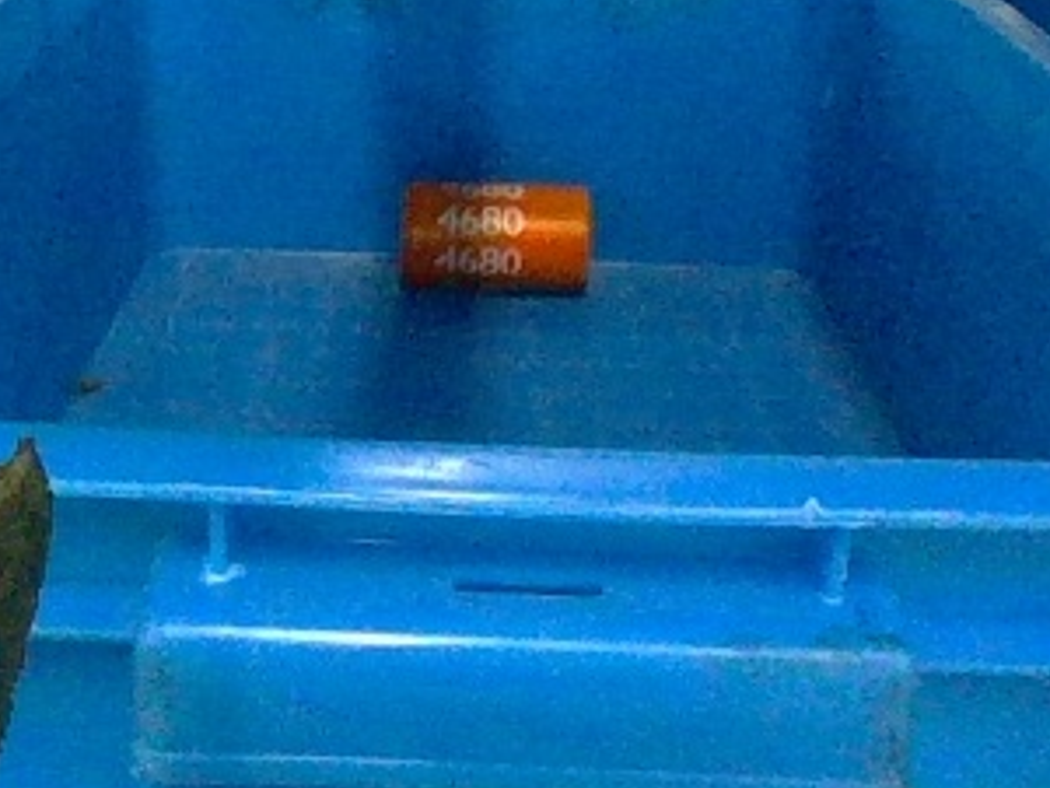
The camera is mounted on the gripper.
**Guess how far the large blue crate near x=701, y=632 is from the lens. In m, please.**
Looks like 0.184 m.

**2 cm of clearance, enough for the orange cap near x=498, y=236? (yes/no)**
no

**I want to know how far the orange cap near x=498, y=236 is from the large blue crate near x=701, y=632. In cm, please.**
The distance is about 39.2 cm.

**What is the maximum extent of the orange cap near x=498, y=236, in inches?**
I'd guess 3.0 in.

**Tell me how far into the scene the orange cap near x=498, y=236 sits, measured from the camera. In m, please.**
About 0.574 m.

